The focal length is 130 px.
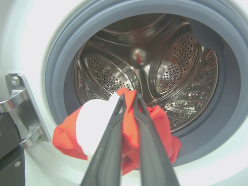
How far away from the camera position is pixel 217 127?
23.2 centimetres

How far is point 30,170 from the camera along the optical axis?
28.9cm

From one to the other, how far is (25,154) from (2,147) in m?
0.088

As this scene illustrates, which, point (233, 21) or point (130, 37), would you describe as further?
point (130, 37)

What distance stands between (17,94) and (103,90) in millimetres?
452

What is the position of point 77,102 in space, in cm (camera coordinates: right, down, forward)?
(-10.2, 2.0, 28.8)

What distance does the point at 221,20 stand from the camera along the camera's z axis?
0.433 ft

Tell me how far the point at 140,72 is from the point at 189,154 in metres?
0.391

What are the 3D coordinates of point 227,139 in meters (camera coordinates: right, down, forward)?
(0.198, 0.089, 0.227)

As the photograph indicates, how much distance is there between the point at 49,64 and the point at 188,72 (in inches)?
21.70

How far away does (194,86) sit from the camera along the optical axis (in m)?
0.524

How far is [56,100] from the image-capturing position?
0.212 m

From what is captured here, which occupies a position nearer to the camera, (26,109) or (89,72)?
(26,109)

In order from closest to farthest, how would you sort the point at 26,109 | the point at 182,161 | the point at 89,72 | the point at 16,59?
the point at 16,59
the point at 26,109
the point at 182,161
the point at 89,72

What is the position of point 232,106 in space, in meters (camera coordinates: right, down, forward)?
(0.185, 0.024, 0.201)

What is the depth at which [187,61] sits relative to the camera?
1.792 ft

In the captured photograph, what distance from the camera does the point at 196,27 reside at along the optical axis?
0.175 m

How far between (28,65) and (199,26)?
0.828ft

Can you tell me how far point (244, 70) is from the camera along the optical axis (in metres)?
0.160

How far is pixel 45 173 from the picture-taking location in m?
0.291

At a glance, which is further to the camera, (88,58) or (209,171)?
(88,58)

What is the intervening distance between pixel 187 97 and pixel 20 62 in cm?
55.1

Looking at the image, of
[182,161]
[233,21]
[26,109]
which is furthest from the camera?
[182,161]
